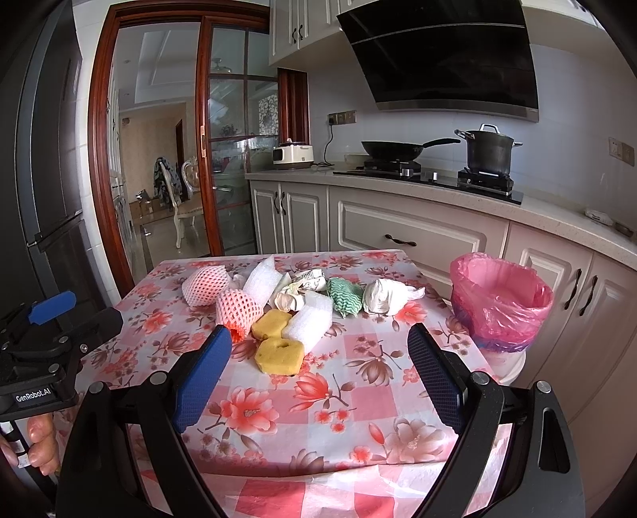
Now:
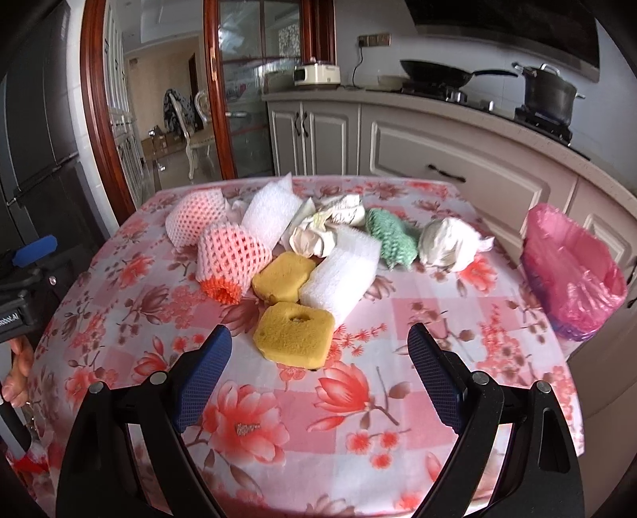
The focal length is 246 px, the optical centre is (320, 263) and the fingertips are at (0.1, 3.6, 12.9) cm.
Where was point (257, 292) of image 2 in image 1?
[255, 334]
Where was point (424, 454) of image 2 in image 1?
[367, 424]
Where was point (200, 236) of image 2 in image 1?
[216, 298]
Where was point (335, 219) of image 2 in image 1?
[304, 286]
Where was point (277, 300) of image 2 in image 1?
[268, 336]
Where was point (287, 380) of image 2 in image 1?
[276, 384]
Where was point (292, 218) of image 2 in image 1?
[275, 287]
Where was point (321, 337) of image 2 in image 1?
[295, 355]
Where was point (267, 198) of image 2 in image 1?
[259, 273]
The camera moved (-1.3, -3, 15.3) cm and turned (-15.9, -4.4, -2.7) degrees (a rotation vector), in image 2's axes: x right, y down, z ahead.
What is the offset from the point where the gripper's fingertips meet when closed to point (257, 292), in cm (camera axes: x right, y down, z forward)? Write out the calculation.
Same point in image 1: (255, 334)
Lens distortion: too large to triangulate
Depth ≈ 25.9 cm
Right of the camera = (x - centre x) · depth / focal length = (257 - 320) · 25.9 / 246 = -6.6 cm
Down from the camera = (y - centre y) · depth / focal length = (292 - 263) · 25.9 / 246 = 3.1 cm
From the fingertips = (right, down, depth) - fingertips = (-6.6, 3.1, 25.9) - (0.1, 3.6, 12.9) = (-6.7, -0.5, 13.0) cm
Would closing now pinch that exact spot? no
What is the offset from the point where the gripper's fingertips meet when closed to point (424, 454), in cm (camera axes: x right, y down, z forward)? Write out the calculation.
Same point in image 1: (367, 424)
Lens distortion: too large to triangulate
Depth ≈ 14.0 cm
Right of the camera ≈ 8.5 cm
Down from the camera ≈ 15.5 cm
From the fingertips = (right, down, depth) - fingertips = (8.5, 15.5, 14.0) - (0.1, 3.6, 12.9) = (8.4, 11.9, 1.1) cm
Would closing now pinch that exact spot? no
